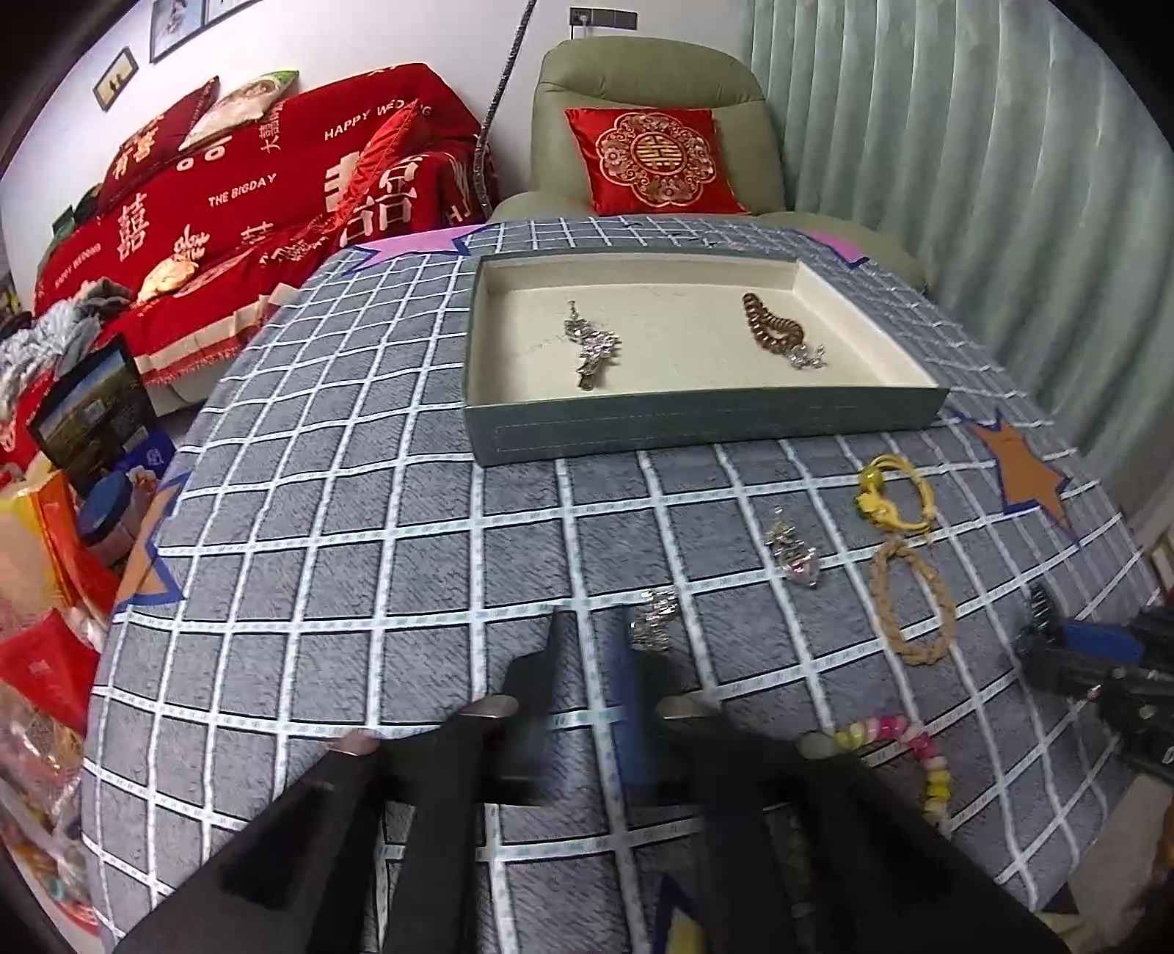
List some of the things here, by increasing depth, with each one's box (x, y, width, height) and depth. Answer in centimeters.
- colorful beaded bracelet: [834, 715, 117, 111]; 11.9 cm
- tan braided bracelet: [870, 539, 87, 126]; 14.3 cm
- silver hair clip: [630, 588, 50, 64]; 15.8 cm
- silver hair clip: [765, 509, 55, 79]; 17.4 cm
- yellow hair tie: [856, 454, 80, 80]; 19.1 cm
- shallow rectangular box: [464, 250, 483, 216]; 26.3 cm
- silver hair clip: [564, 300, 56, 90]; 26.8 cm
- silver hair clip: [784, 343, 42, 27]; 27.9 cm
- red cushion: [332, 101, 99, 124]; 76.6 cm
- red cushion: [566, 109, 182, 107]; 88.9 cm

